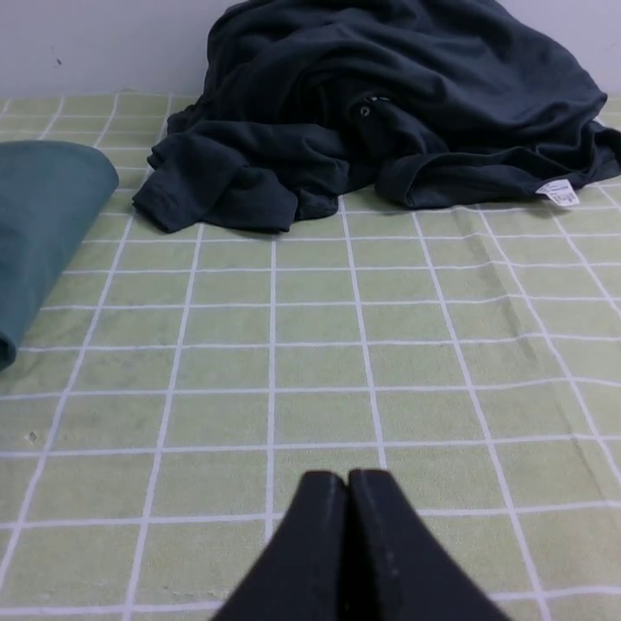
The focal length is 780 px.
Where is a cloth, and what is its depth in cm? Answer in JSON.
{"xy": [414, 96], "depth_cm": 48.9}
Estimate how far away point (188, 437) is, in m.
0.327
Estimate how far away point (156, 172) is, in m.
0.493
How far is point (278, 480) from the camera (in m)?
0.306
